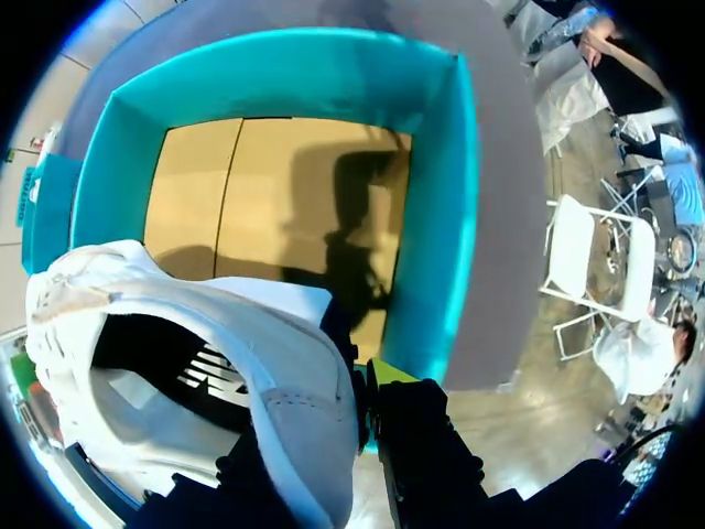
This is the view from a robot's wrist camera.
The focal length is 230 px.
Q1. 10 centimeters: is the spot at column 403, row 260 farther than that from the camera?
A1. yes

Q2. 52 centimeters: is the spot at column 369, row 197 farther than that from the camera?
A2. no

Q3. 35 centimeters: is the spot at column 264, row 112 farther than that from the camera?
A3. no

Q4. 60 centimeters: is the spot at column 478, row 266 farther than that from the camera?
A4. no

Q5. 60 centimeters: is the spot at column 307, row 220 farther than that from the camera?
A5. no

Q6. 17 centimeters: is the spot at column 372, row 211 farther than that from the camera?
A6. yes

